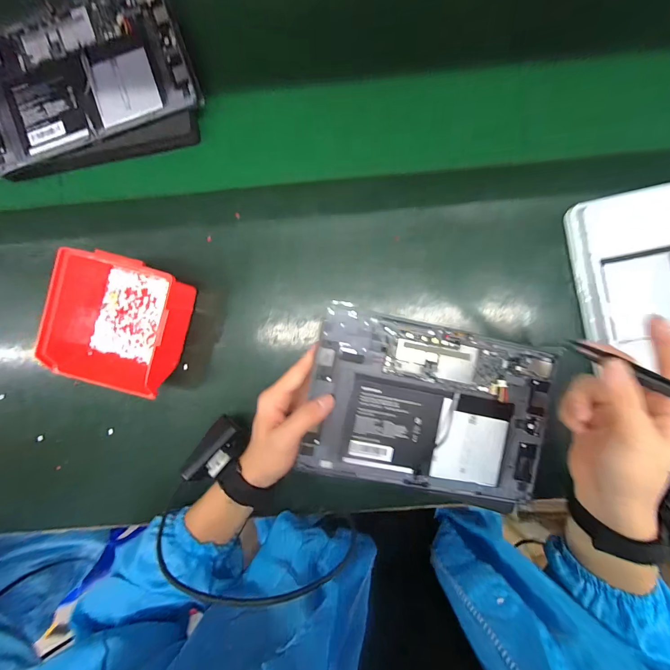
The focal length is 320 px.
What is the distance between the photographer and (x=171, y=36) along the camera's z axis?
1.184ft

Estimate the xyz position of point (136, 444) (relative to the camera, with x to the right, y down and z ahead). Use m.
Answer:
(-0.247, 0.136, 0.393)

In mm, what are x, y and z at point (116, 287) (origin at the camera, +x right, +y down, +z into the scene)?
(-259, -56, 376)

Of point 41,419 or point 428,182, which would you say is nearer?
point 428,182

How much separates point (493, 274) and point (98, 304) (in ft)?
1.543

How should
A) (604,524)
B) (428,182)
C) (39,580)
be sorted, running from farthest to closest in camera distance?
1. (39,580)
2. (428,182)
3. (604,524)

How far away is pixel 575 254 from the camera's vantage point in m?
0.365

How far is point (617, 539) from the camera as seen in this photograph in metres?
0.267

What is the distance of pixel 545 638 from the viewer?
211 mm

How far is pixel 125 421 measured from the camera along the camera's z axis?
0.386 meters

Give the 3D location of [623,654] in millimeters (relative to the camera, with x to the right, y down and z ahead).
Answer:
(207, 229, 227)

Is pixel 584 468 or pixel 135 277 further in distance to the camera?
pixel 135 277

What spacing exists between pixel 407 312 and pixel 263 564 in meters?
0.311

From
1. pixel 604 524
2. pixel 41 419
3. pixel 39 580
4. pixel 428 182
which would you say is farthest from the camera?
pixel 39 580

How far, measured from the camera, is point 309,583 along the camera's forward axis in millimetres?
273

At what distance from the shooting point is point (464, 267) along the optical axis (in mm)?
375

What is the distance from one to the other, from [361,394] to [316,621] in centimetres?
17.8

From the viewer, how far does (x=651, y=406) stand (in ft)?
0.825

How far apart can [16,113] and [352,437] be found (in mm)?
532

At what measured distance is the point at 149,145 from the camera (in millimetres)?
376

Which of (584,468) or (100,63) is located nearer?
(584,468)

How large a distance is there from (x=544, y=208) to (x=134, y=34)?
511 millimetres

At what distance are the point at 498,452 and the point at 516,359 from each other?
10.1 cm
